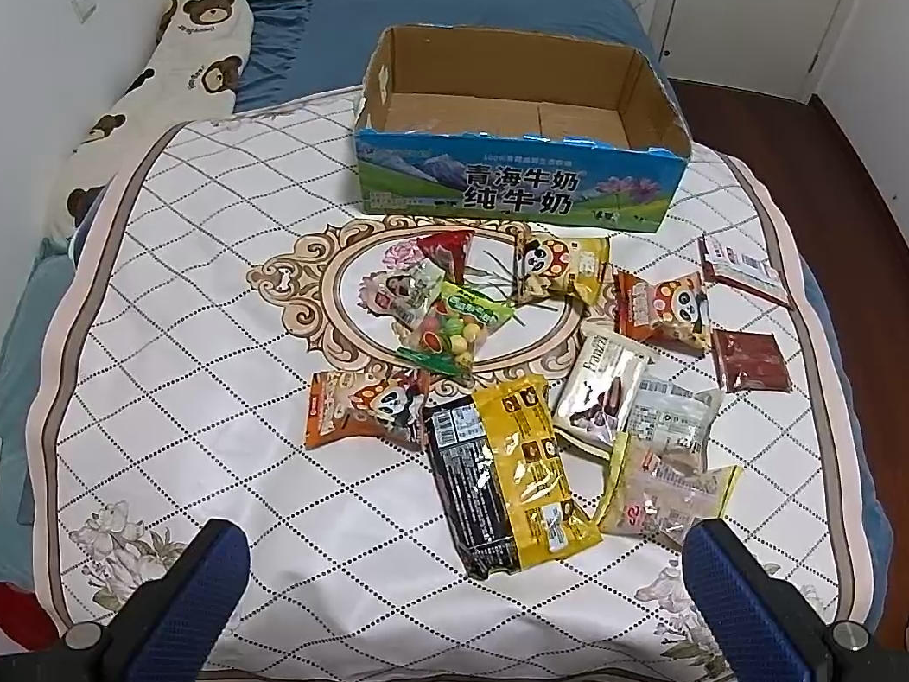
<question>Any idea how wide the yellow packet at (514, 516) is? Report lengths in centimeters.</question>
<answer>Just about 9.9 centimeters.</answer>
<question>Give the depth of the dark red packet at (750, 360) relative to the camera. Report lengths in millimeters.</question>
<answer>Estimated at 473 millimeters.</answer>
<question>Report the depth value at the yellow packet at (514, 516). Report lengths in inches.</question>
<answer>Roughly 15.8 inches from the viewpoint.</answer>
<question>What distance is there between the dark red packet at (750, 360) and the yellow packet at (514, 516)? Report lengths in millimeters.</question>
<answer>Estimated: 280 millimeters.</answer>
